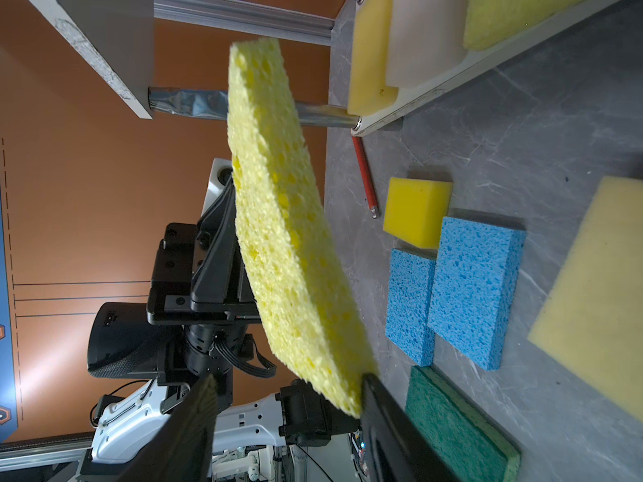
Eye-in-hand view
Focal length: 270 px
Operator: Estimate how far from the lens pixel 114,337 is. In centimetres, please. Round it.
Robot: about 20 centimetres
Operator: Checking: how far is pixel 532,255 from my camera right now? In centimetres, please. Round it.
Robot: about 24 centimetres
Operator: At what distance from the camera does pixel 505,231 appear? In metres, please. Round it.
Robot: about 0.25 metres
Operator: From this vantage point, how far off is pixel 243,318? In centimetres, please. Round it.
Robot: about 18 centimetres
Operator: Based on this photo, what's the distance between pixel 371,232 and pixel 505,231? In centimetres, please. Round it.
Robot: about 24 centimetres
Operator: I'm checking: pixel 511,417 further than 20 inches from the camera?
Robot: nope
